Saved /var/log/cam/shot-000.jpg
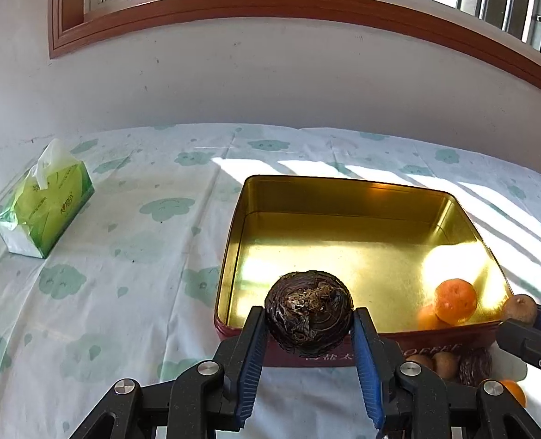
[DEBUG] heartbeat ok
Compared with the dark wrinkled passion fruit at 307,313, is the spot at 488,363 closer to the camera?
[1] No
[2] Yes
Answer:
1
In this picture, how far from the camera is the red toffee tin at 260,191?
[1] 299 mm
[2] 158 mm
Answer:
1
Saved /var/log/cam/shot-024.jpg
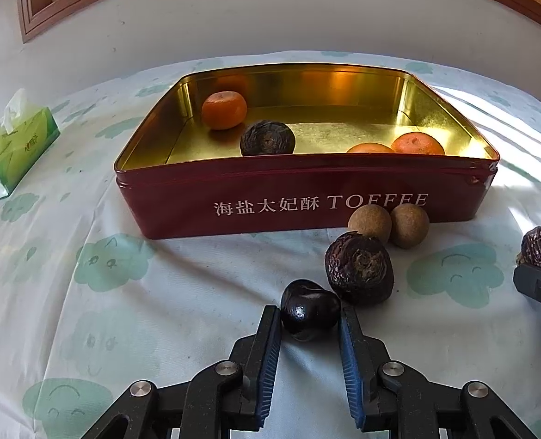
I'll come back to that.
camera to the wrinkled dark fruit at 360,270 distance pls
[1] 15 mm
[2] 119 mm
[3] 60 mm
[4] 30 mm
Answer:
2
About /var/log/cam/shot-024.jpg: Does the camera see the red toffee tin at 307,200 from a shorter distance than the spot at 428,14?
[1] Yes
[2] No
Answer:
1
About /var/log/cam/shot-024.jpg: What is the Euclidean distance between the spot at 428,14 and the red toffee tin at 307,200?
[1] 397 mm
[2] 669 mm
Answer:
2
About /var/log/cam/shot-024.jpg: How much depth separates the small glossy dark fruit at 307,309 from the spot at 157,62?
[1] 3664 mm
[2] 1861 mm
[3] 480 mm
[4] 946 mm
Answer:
3
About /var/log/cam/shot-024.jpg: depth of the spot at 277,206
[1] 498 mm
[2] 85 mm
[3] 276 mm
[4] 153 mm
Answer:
4
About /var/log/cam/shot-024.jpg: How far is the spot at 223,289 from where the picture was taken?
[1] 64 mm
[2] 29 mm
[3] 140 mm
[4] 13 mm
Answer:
3
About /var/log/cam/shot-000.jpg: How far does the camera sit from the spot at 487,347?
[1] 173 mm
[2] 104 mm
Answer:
1
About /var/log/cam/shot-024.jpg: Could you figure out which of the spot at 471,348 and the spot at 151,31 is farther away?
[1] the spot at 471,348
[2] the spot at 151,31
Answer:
2
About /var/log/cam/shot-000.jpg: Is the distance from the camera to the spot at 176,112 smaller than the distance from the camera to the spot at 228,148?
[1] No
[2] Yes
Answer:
1
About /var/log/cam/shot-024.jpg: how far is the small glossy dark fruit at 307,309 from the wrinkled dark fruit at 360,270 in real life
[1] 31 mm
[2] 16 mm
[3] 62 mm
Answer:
1
